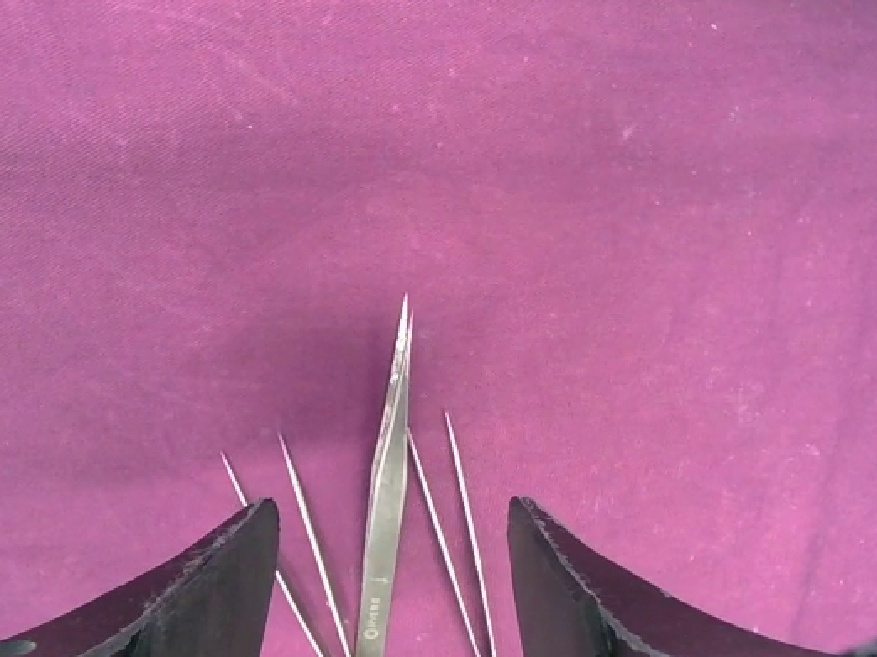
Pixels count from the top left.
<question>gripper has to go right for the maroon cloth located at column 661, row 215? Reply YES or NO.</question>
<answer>YES</answer>
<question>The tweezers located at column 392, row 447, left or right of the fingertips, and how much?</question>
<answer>left 0.3 cm</answer>
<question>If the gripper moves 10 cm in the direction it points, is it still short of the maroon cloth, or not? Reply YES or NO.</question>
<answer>NO</answer>
